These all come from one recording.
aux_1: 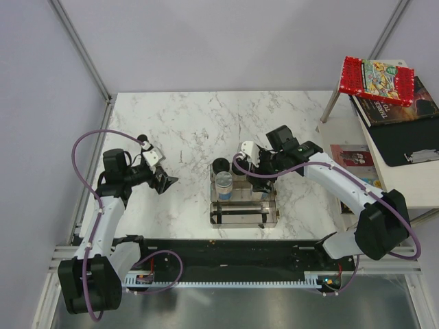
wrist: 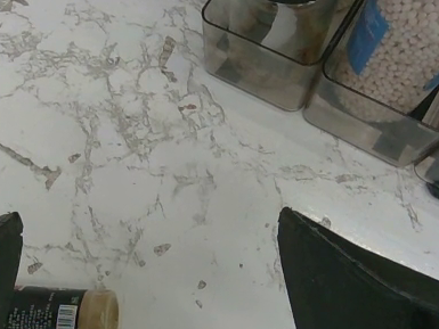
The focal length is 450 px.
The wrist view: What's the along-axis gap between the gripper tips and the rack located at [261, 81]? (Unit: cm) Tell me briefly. 14.9 cm more.
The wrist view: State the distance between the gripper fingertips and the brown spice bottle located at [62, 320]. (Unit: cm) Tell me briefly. Around 12.7 cm to the brown spice bottle located at [62, 320].
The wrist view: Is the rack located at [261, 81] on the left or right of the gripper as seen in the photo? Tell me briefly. Should be right.
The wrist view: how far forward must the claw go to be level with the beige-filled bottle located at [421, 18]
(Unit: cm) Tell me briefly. Around 10.4 cm forward.
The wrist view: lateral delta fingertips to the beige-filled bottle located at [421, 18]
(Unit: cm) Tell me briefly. Something like 12.6 cm to the right.
